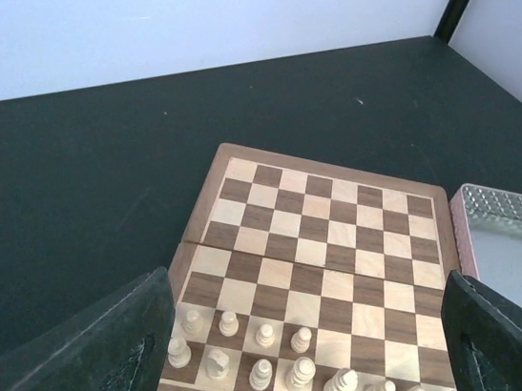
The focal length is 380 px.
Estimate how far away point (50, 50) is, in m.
0.494
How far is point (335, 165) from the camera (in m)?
0.496
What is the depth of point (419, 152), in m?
0.543
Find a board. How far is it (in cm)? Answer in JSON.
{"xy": [342, 253], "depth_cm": 38.0}
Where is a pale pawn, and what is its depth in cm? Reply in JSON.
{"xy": [300, 341], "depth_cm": 30.7}
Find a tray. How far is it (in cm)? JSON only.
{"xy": [506, 230], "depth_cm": 46.6}
